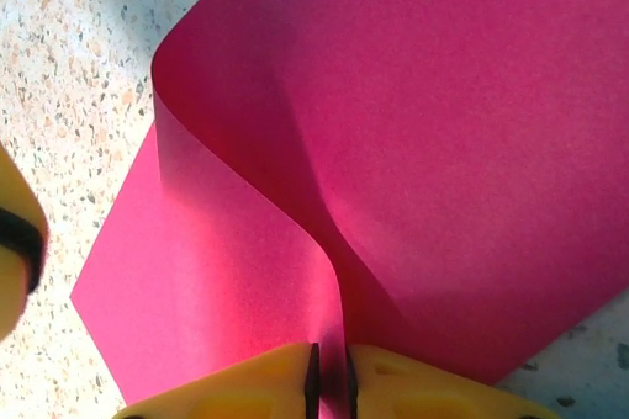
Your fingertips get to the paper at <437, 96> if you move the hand 1.7 cm right, 5.1 cm up and 0.9 cm forward.
